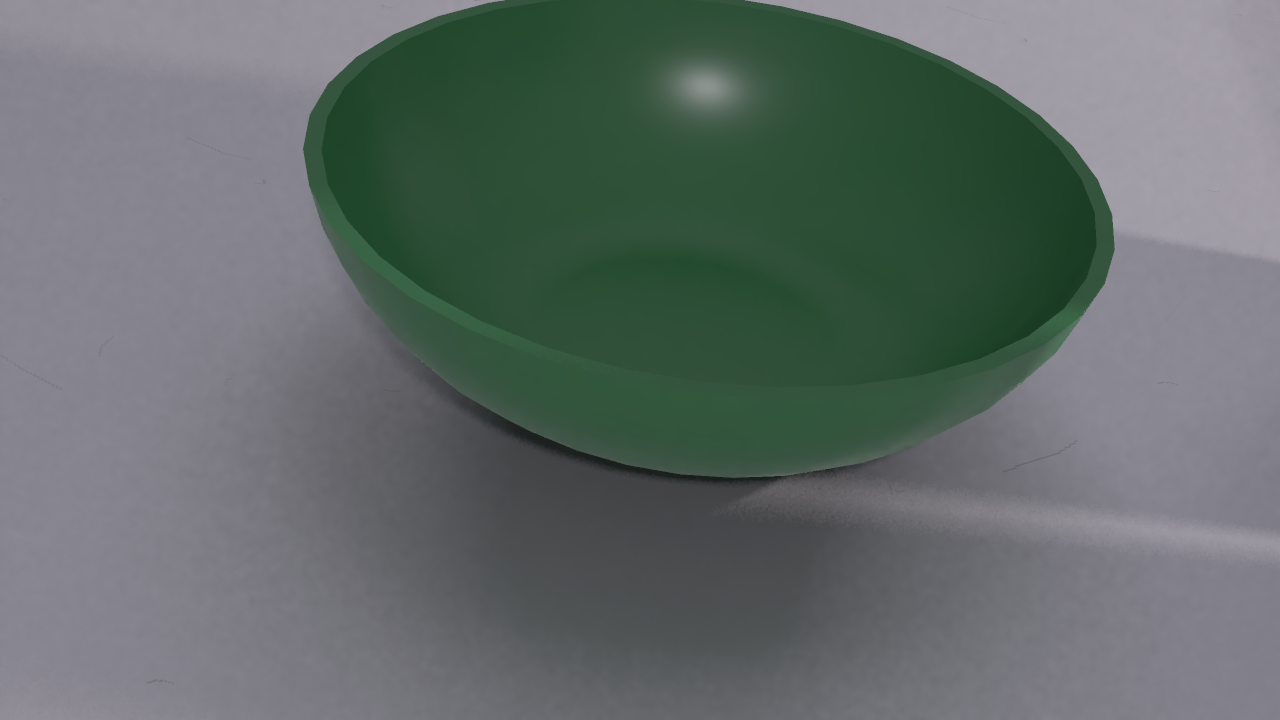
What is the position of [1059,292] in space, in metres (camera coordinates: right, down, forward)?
(0.071, -0.011, 0.372)

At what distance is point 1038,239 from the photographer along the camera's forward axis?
390 mm

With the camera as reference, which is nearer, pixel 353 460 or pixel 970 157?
pixel 353 460

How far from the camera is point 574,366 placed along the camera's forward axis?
319mm

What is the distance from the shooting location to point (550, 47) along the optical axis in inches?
16.64

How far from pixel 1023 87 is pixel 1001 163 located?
0.334ft

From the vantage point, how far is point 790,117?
42.9 cm

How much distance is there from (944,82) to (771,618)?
0.413 ft

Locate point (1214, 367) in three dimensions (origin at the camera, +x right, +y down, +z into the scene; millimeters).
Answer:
(107, 1, 412)

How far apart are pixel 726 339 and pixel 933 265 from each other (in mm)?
43

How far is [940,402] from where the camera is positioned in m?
0.330

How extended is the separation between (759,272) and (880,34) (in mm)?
53

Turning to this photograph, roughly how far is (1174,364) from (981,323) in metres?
0.046

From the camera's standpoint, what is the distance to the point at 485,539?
346 mm

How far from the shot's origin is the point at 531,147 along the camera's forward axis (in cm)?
42.0

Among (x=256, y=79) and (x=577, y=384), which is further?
(x=256, y=79)

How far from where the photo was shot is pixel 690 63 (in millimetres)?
430

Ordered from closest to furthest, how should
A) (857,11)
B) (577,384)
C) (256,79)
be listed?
(577,384)
(256,79)
(857,11)

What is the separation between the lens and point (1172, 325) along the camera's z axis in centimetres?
42.3

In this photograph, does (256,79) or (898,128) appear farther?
(256,79)

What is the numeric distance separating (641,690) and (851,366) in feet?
0.302

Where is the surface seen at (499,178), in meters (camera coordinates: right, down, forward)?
(-0.026, -0.034, 0.414)

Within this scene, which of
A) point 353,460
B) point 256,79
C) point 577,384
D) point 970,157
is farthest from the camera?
point 256,79
